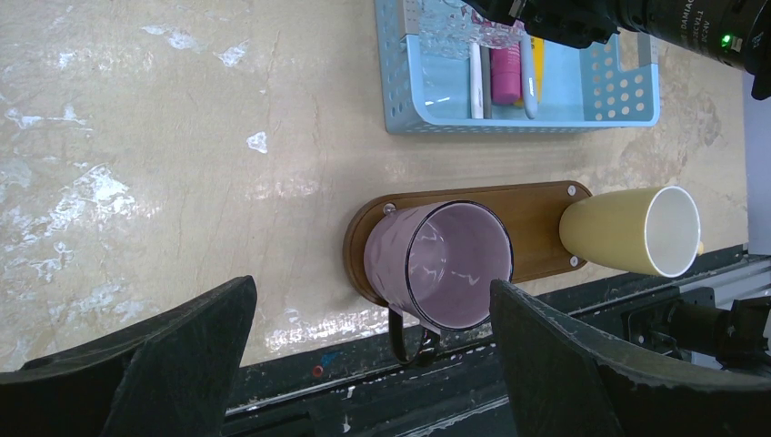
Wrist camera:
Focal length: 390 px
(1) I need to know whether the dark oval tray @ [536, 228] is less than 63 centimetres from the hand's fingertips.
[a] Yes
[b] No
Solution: [a] Yes
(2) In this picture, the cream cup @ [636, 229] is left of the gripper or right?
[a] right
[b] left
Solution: [a] right
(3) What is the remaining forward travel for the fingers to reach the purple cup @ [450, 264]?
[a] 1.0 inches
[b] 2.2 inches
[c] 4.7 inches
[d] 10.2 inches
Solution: [c] 4.7 inches
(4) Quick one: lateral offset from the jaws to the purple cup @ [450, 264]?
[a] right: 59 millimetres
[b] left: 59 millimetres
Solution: [a] right: 59 millimetres
